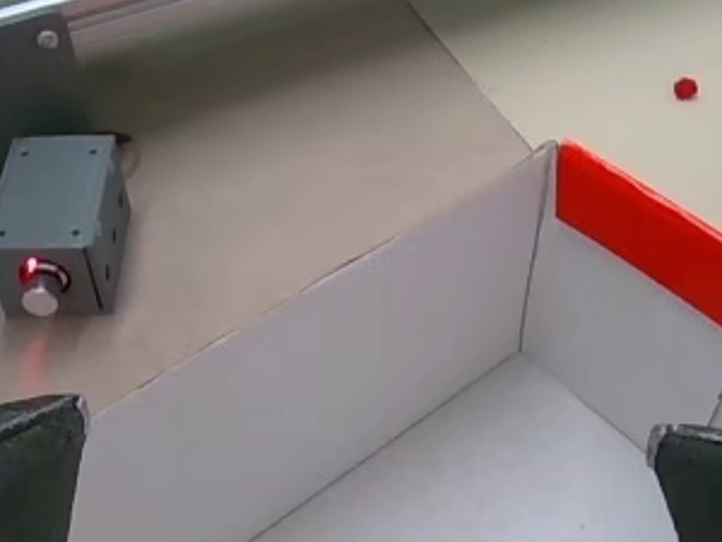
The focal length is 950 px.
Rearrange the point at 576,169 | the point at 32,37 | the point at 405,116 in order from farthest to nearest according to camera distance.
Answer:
the point at 405,116, the point at 32,37, the point at 576,169

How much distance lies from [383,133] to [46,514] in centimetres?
32.6

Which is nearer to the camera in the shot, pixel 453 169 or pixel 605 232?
pixel 605 232

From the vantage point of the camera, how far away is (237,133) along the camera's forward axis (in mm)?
398

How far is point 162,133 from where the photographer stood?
0.396 meters

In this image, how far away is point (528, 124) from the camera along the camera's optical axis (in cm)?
40.4

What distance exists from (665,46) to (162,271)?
9.85 inches

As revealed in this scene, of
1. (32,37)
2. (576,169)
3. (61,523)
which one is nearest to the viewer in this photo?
(61,523)

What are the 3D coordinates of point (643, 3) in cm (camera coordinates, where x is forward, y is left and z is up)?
(46.9, -13.1, 12.3)

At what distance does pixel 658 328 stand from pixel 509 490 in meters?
0.063

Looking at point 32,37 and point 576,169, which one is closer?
point 576,169

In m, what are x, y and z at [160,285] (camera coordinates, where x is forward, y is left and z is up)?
(0.336, 0.071, -0.005)

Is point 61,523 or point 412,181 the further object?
point 412,181

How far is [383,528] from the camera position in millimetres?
266

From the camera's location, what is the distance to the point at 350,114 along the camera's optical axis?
40.8 centimetres

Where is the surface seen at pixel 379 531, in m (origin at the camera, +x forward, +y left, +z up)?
(0.265, -0.005, -0.074)

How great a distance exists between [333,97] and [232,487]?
218 mm

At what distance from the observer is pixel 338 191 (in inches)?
14.72

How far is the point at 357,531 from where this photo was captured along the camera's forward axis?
0.871ft

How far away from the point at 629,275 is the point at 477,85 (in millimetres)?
187

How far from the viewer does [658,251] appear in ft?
0.796

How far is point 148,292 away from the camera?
0.333m

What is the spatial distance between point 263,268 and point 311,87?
0.110 meters
